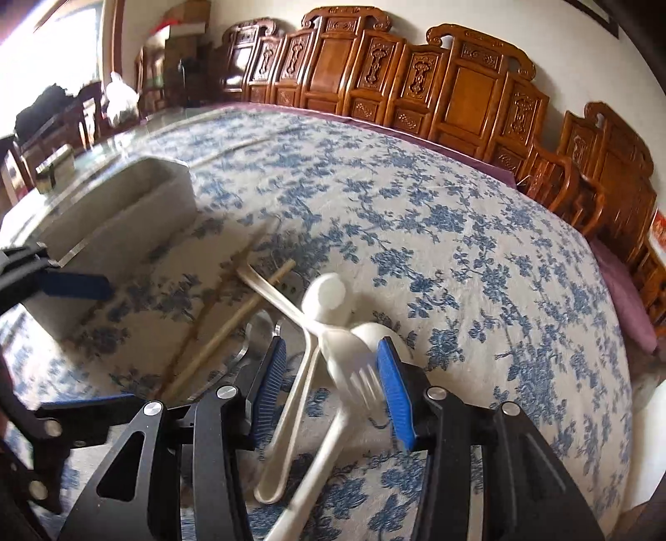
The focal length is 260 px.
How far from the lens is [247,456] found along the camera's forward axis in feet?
0.35

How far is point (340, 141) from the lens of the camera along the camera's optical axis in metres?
0.43

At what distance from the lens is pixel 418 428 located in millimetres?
63

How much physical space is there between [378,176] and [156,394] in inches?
13.88

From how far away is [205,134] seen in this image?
0.44 meters

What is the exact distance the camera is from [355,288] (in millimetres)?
195

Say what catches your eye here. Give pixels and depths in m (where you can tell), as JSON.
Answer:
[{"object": "purple cushion", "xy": [624, 300]}, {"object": "small box", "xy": [54, 167]}, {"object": "tray", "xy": [125, 217], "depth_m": 0.152}, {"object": "white plastic fork", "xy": [360, 381], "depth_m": 0.123}]

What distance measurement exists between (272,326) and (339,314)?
0.04 meters

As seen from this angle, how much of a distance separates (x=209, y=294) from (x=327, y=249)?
105 mm

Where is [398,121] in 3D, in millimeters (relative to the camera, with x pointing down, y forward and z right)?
(-739, 993, 312)

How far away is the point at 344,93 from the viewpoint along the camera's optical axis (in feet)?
3.37

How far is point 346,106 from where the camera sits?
1060 millimetres

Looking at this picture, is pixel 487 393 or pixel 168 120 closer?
pixel 487 393

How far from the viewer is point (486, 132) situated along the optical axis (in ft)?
2.69

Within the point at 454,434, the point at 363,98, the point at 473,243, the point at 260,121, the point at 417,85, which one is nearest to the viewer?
the point at 454,434

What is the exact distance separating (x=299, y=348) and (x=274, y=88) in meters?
1.57

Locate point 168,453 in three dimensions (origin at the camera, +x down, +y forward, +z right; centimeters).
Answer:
(5.2, 5.3, -4.9)

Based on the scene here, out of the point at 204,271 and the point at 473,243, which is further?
the point at 473,243
